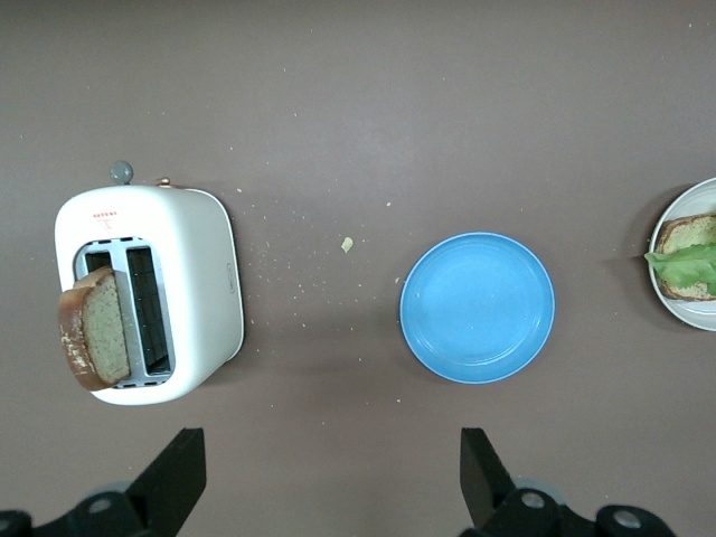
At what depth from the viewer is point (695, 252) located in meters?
0.529

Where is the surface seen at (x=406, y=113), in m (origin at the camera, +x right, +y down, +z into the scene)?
(0.057, -0.203, 0.550)

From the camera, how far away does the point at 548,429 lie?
23.53 inches

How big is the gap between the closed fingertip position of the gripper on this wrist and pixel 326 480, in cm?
50.9

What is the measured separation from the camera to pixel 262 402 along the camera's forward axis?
1.976 ft

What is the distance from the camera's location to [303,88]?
54.8 centimetres

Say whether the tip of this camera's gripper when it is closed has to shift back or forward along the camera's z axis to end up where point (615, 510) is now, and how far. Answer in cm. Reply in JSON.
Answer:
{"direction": "back", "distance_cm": 6.6}

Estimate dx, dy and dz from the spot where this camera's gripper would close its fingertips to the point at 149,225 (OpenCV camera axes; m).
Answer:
(-0.193, -0.108, 0.249)

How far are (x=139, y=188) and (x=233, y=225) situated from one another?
6.40 inches

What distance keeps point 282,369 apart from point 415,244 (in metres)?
0.249

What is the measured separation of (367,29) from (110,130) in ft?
1.167

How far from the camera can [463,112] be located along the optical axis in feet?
1.799

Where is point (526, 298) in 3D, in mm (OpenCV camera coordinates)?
(216, 32, 567)

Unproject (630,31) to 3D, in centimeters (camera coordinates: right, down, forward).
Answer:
(33.2, -29.9, 53.2)

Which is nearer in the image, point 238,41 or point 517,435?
point 238,41

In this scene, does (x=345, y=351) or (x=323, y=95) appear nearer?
(x=323, y=95)

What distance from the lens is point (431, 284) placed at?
1.870 feet

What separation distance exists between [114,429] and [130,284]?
308 millimetres

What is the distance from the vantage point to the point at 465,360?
0.581 metres

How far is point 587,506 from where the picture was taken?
2.002ft

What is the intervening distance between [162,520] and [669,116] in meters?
0.670

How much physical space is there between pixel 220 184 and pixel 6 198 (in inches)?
11.47

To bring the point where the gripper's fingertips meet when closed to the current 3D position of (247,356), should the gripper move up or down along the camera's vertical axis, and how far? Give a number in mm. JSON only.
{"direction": "down", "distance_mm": 52}

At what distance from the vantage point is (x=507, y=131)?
55.0 centimetres
